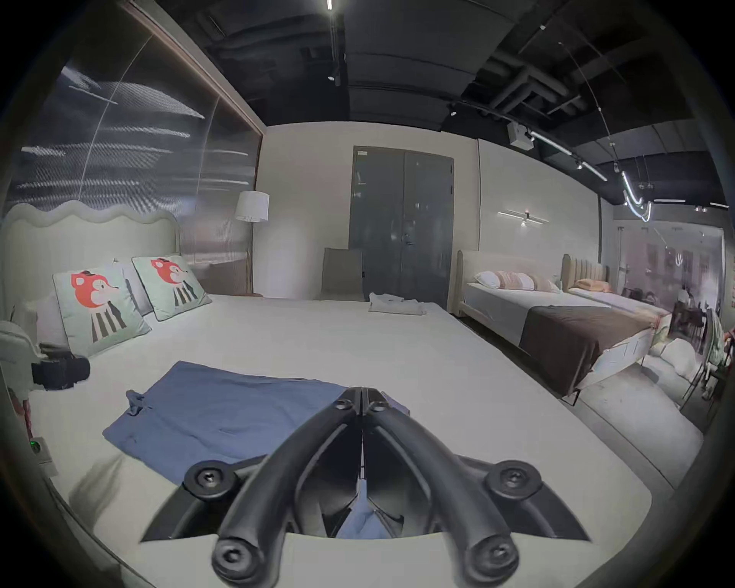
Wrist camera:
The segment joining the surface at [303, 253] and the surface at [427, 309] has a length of 2.06 m.
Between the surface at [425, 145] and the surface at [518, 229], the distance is 1.95 m.
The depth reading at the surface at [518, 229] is 2.84 m.
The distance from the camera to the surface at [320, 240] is 2.78 m.
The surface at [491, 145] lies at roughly 2.58 m from the camera.
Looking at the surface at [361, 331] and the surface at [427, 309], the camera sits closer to the surface at [361, 331].
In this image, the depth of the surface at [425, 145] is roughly 2.60 m.
